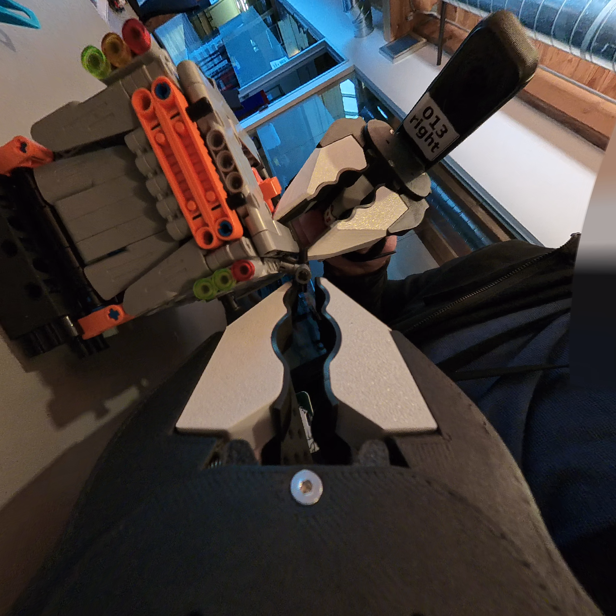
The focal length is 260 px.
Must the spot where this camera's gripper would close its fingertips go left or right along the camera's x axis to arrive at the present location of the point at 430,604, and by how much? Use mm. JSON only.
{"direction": "right", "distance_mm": 17}

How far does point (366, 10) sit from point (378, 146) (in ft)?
16.230

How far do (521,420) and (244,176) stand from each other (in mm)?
279

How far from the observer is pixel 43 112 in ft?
0.513

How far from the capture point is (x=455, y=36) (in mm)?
2779

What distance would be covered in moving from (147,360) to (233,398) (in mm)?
112

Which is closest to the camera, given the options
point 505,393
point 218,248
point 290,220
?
point 218,248

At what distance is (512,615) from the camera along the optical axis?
3.6cm

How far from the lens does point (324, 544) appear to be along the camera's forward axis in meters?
0.042

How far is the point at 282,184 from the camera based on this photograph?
3890mm

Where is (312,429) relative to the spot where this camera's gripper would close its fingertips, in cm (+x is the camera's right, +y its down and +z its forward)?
(0.4, 15.5, 14.4)

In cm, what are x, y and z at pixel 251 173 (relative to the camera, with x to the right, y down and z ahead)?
(-2.5, -5.8, 11.2)

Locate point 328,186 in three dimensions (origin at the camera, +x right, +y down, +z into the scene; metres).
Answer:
(0.012, -0.073, 0.157)

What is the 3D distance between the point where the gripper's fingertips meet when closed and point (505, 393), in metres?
0.222

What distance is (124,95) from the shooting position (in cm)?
8.9

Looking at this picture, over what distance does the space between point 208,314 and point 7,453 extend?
6.32 inches

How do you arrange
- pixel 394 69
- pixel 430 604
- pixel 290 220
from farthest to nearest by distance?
pixel 394 69, pixel 290 220, pixel 430 604

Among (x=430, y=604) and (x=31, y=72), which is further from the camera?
(x=31, y=72)

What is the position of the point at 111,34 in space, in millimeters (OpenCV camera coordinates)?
(-63, -88, 83)

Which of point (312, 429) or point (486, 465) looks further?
point (312, 429)

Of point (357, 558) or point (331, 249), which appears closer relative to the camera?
point (357, 558)

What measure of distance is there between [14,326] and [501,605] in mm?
154

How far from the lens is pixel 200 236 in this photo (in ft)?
0.318

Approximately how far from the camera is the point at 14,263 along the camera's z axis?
3.78 inches

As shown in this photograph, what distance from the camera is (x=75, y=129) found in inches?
3.71

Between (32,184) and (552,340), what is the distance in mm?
373

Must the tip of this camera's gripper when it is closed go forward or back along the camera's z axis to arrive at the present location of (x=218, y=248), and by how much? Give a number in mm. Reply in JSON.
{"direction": "back", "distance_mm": 52}
